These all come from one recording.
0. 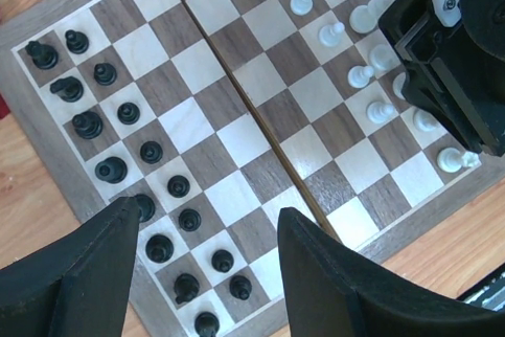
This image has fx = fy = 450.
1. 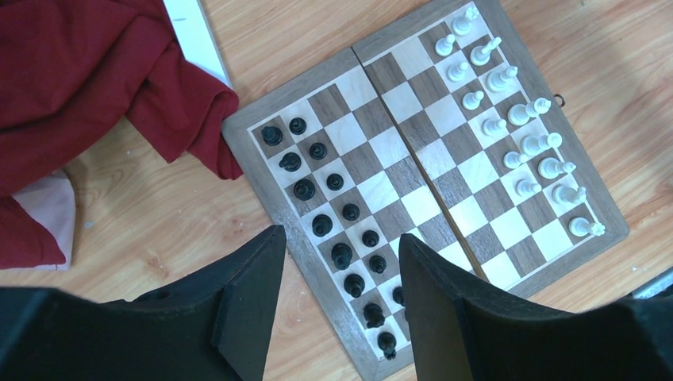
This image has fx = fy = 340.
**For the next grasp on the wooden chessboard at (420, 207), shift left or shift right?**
right

